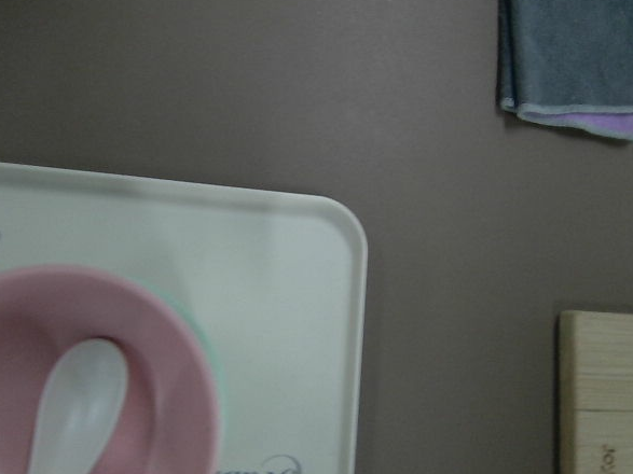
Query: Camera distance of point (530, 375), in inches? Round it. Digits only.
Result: 13
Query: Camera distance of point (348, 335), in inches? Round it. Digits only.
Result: 12
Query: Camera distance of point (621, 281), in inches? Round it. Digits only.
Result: 14
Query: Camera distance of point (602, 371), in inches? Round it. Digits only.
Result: 13
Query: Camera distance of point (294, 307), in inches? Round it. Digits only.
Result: 12
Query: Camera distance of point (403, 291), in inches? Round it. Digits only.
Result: 13
